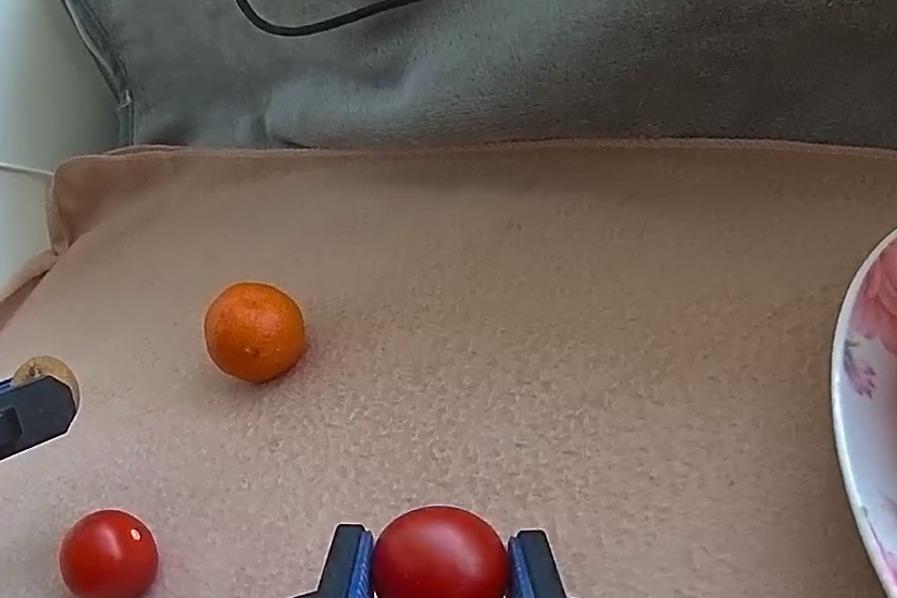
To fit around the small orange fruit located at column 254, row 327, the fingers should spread 4 centimeters.
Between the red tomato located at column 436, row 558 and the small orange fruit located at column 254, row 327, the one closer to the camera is the red tomato.
